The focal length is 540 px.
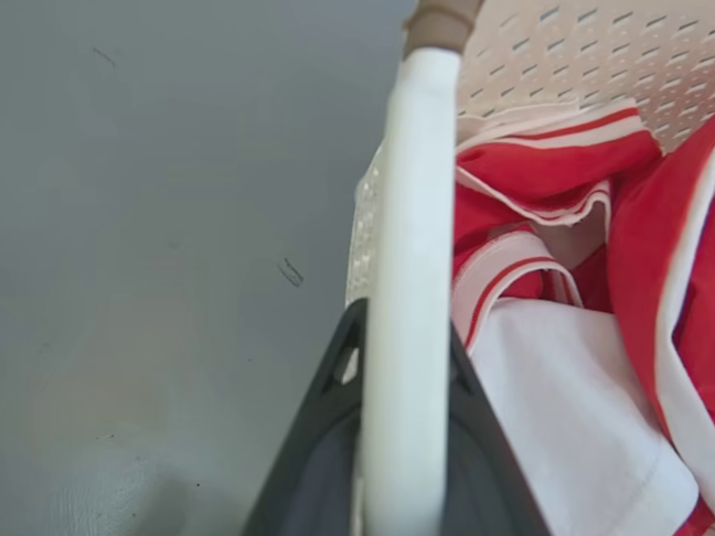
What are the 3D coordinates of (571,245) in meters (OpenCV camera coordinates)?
(0.073, -0.008, 0.183)

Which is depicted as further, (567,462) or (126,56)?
(126,56)

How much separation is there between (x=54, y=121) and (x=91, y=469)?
144 millimetres

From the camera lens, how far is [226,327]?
9.19 inches

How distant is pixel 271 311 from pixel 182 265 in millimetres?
42

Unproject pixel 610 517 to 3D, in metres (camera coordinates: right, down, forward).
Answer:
(0.074, 0.073, 0.151)

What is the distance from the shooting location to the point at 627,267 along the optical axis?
0.163 meters

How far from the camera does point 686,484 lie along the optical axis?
148mm

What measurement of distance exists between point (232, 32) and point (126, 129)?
0.062 meters

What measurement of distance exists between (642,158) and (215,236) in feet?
0.548

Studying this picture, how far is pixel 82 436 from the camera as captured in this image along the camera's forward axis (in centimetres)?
22.3

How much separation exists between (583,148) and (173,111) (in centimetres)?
16.4

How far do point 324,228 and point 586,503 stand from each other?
0.484 feet

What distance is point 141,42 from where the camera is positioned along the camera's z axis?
23.1cm

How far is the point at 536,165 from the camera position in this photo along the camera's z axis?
0.173 meters

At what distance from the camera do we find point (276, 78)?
9.41 inches

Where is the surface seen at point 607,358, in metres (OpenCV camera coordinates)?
(0.076, 0.028, 0.161)

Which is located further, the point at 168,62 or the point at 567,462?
the point at 168,62

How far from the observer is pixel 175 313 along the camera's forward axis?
230mm

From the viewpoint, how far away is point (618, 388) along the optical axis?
15.7 centimetres
